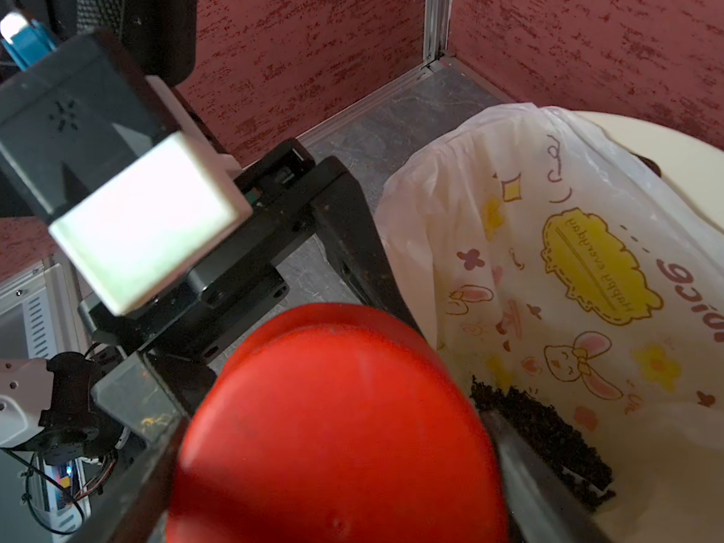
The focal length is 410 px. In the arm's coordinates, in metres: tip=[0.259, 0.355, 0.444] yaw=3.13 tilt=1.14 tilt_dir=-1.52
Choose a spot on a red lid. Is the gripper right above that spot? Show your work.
Red lid: pixel (340, 456)
Spot straight below the gripper: (332, 445)
Gap right in the picture ≈ 0.004 m
Gap up in the picture ≈ -0.005 m
Picture right, in the arm's axes = (cos(yaw), sin(yaw)) = (cos(3.13), sin(3.13)) = (-1.000, 0.012)
Picture up, in the arm's axes = (-sin(yaw), cos(yaw)) = (-0.012, -1.000)
Move = gap right × picture right + gap up × picture up = 0.004 × (-1.000, 0.012) + (-0.005) × (-0.012, -1.000) = (-0.004, 0.005) m
Goal = tip + move = (0.259, 0.355) + (-0.004, 0.005) = (0.255, 0.360) m
Length of the move = √((-0.004)² + 0.005²) = 0.006 m
Lined up (within 0.02 m)? 0.006 < 0.02, so yes
